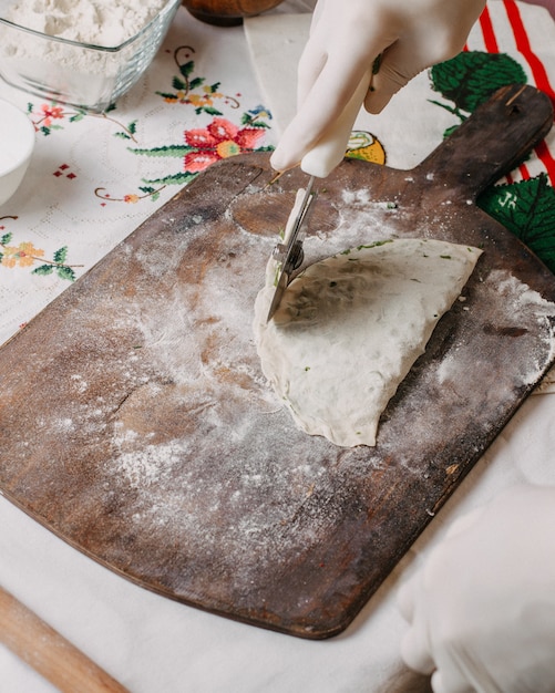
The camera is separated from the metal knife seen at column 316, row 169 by 28in.
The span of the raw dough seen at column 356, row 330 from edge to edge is 6in.
